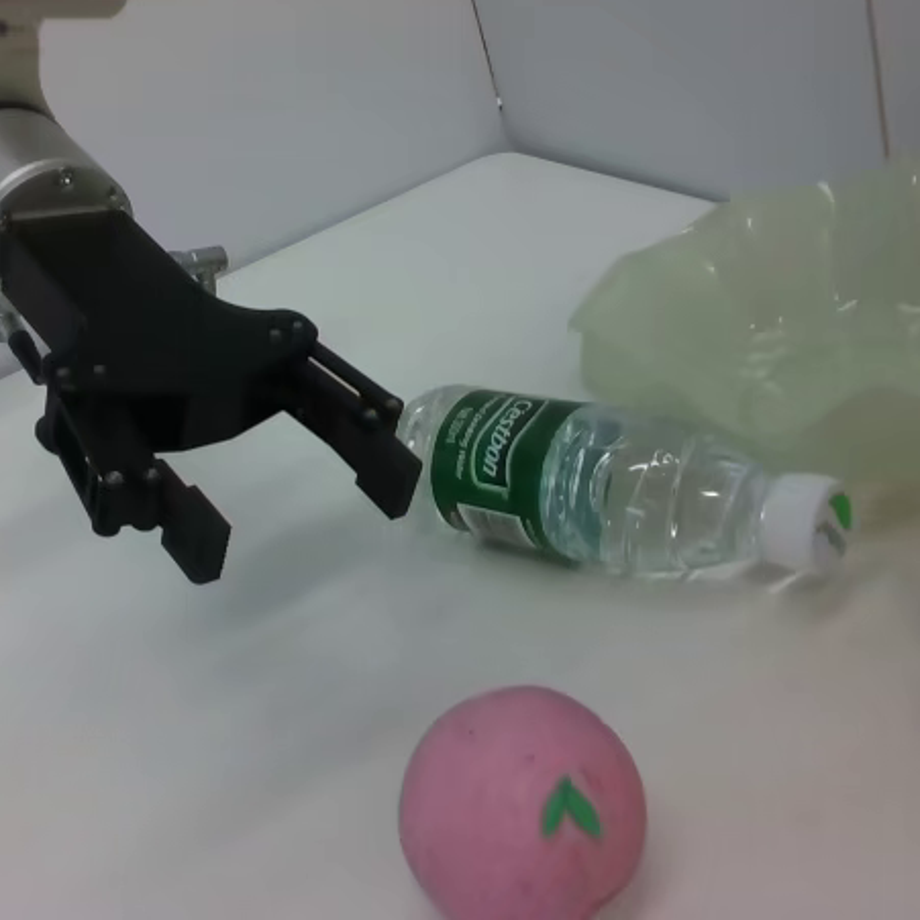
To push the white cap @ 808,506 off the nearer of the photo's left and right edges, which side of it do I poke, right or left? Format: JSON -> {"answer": "left"}
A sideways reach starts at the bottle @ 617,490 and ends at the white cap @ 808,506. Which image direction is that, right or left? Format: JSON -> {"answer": "right"}
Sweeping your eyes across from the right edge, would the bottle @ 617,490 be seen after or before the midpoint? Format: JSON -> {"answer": "before"}
